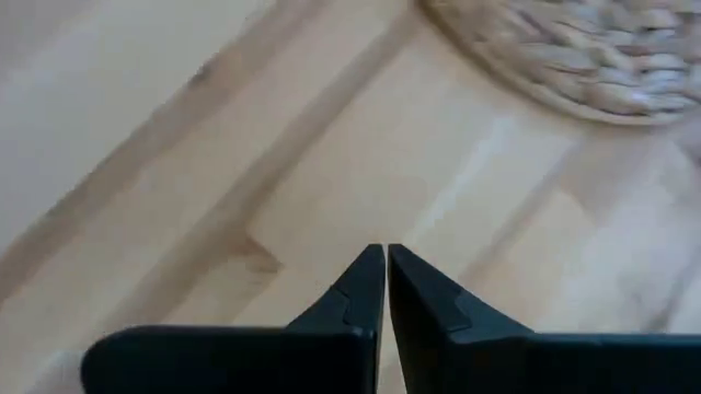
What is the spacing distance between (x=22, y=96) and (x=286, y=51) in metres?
0.107

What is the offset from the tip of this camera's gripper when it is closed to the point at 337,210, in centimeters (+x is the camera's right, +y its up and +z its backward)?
(-1.8, 1.4, -6.3)

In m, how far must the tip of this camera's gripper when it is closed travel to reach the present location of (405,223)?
0.074

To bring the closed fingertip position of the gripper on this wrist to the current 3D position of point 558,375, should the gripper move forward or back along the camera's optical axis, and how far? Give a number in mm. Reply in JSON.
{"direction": "back", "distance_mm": 75}

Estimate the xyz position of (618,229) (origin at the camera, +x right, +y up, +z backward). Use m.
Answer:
(0.162, -0.018, -0.214)

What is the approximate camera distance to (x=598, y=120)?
0.207 m

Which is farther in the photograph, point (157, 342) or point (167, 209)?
point (167, 209)

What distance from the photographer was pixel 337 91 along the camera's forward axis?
0.170 metres

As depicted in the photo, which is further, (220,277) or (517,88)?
(517,88)

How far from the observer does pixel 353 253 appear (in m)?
0.176

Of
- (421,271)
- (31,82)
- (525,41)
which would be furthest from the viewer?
(525,41)

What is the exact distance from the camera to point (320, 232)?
0.171 metres

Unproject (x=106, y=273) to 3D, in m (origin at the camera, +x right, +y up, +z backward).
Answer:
(-0.106, -0.031, -0.150)

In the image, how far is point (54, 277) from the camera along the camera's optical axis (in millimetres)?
146

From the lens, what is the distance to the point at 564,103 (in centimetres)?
19.9

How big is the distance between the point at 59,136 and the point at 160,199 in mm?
46

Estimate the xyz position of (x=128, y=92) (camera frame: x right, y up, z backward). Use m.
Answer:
(-0.095, 0.045, -0.149)

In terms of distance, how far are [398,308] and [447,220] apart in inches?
4.23

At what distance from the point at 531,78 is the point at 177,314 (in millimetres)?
214

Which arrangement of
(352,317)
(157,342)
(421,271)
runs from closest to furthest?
(157,342), (352,317), (421,271)

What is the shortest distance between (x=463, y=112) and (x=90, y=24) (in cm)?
17.3

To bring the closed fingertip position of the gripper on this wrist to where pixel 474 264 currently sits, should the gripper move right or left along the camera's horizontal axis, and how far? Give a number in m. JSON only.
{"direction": "right", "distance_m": 0.056}

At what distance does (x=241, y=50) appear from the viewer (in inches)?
6.23

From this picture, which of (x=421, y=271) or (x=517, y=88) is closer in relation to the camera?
(x=421, y=271)

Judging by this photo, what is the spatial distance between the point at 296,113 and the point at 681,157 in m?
0.243

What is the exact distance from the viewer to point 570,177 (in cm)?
20.4

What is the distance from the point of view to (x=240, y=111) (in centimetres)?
16.0
